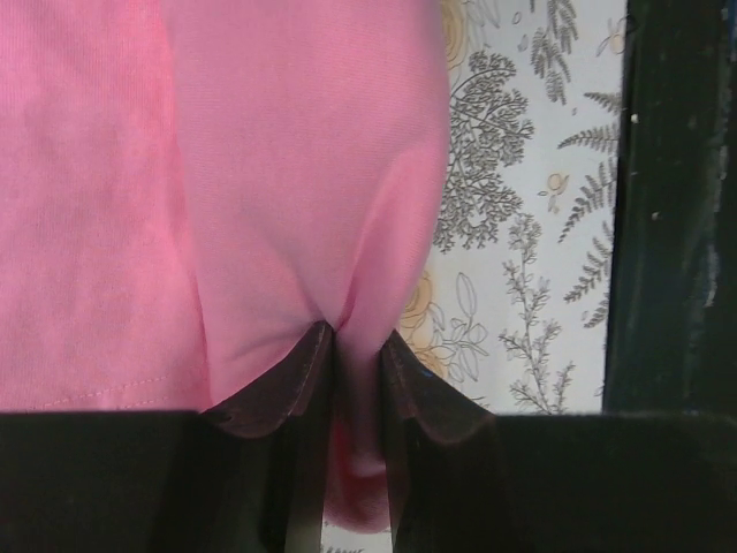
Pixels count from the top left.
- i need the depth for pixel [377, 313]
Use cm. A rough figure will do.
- approximately 13cm
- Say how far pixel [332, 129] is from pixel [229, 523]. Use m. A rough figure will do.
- approximately 0.10m
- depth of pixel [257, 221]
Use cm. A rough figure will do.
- approximately 13cm
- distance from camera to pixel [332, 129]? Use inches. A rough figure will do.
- approximately 5in
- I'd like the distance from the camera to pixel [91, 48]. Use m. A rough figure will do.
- approximately 0.13m
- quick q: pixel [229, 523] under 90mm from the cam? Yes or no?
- yes
